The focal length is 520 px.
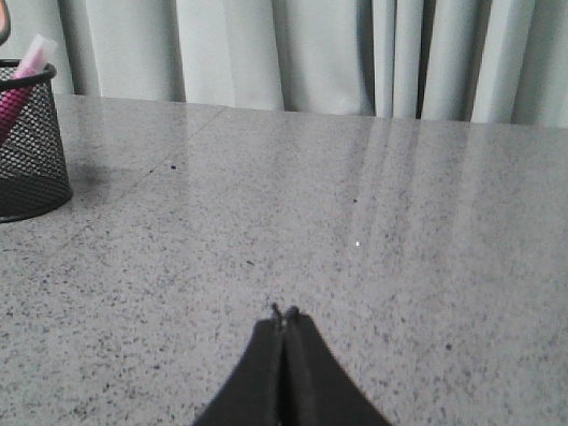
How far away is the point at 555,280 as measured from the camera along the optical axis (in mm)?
313

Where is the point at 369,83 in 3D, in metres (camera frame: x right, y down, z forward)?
(0.110, -0.166, 0.671)

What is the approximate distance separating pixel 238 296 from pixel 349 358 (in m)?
0.076

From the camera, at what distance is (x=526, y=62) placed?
61.5cm

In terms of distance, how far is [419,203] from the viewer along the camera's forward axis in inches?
16.36

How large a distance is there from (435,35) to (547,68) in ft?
0.434

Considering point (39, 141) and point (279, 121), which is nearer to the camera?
point (39, 141)

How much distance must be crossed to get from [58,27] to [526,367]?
2.240 feet

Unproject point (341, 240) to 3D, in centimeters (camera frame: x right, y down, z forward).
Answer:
(3.9, 1.9, 35.6)

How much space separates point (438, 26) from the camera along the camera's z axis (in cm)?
61.1

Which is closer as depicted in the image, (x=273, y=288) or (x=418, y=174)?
(x=273, y=288)

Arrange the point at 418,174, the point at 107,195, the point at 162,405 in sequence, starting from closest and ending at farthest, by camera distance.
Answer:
1. the point at 162,405
2. the point at 107,195
3. the point at 418,174

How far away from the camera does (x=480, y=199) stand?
42.3cm

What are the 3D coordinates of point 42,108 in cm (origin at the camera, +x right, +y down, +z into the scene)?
(-17.0, -7.3, 37.5)

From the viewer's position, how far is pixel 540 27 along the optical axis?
595mm

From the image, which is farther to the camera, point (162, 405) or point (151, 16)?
point (151, 16)

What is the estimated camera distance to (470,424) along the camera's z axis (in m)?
0.214

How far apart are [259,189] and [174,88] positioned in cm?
33.6

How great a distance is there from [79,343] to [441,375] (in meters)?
0.172

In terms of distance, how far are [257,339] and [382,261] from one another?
241mm

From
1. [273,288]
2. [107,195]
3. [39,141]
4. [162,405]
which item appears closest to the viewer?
[162,405]

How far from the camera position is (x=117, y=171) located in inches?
18.54

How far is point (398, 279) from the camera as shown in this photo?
31.3 cm
